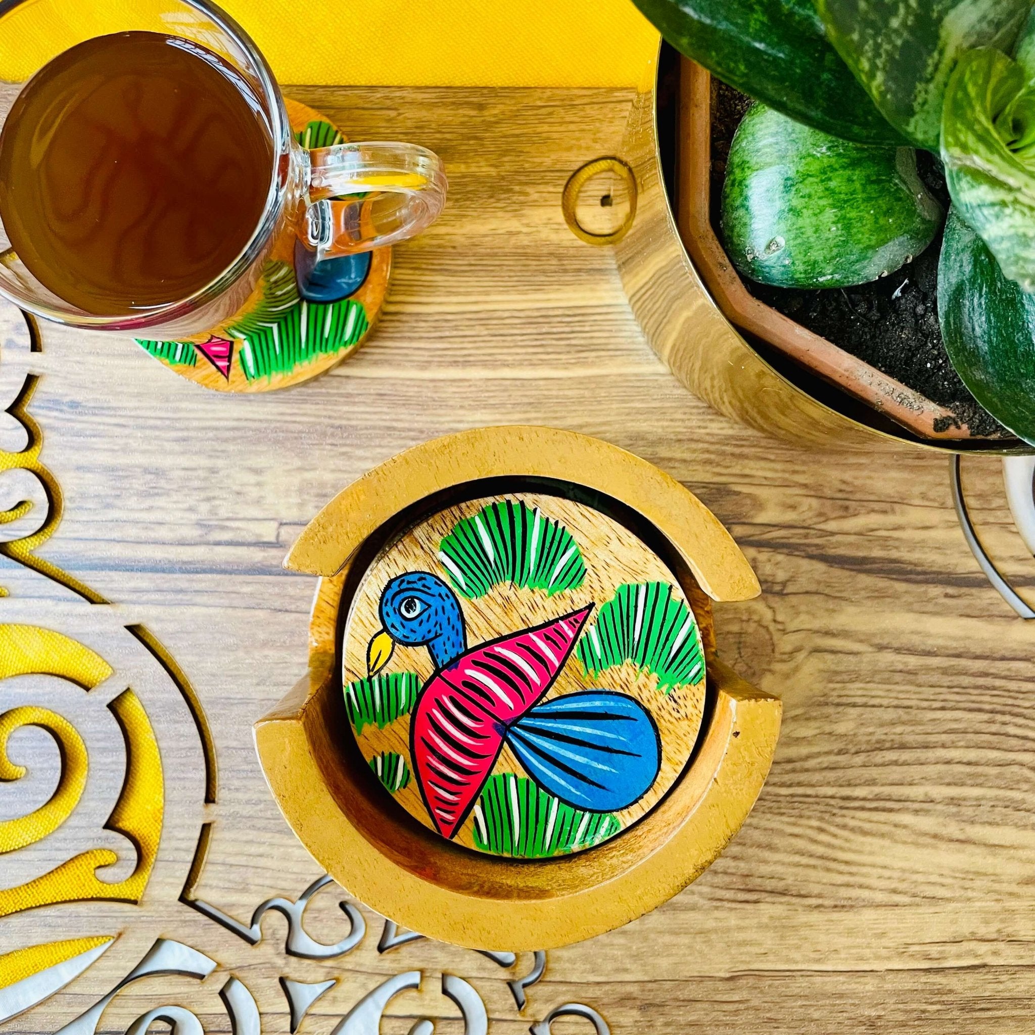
The camera is separated from the terracotta pot by 11.0 inches.
The distance separating the round wooden coaster @ (522, 675) and the wooden coaster holder @ (466, 874) is roughly 1.9 inches.
The camera is separated from the point at (779, 203) by 10.5 inches.
The camera sees the round wooden coaster @ (522, 675) at a depth of 11.9 inches.
The nearer to the camera, of the wooden coaster holder and the point at (996, 511), is the wooden coaster holder.
The segment joining the terracotta pot @ (768, 316) and the point at (779, 203) has a length of 1.0 inches.
The camera is separated from the point at (40, 543) by 13.5 inches.
